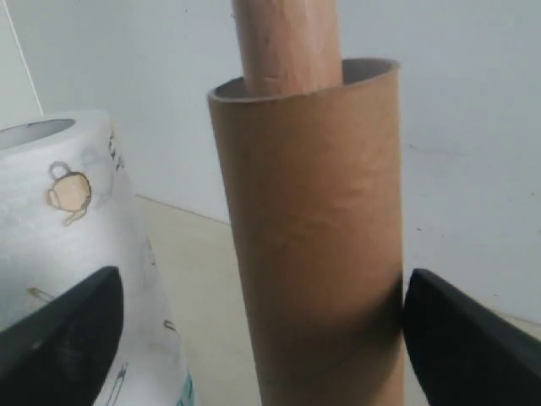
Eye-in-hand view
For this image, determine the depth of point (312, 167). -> 9.0 cm.
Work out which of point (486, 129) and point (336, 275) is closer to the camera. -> Point (336, 275).
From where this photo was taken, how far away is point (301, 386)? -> 11.2 cm.
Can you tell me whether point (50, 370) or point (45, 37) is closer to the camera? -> Point (50, 370).
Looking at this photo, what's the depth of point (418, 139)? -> 36.6 cm.
